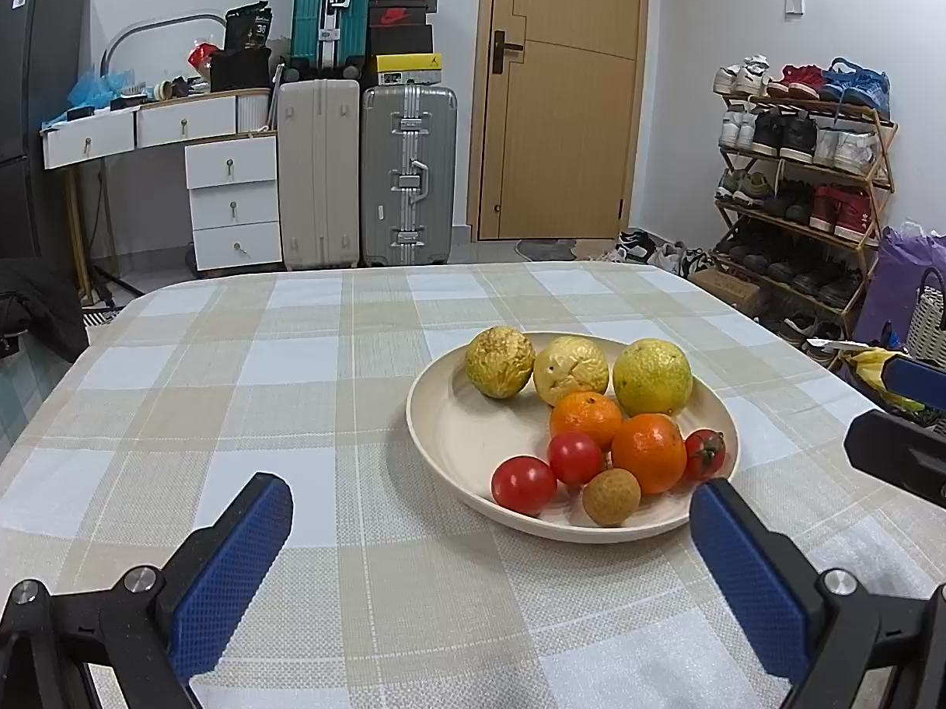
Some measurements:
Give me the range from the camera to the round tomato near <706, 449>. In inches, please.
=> 9.0in
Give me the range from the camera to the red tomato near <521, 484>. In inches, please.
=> 8.4in
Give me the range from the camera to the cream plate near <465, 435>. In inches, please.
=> 11.8in
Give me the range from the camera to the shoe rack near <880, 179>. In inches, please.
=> 53.4in
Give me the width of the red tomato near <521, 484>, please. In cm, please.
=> 3.0cm
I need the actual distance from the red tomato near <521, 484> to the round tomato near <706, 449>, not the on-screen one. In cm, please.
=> 10.1cm
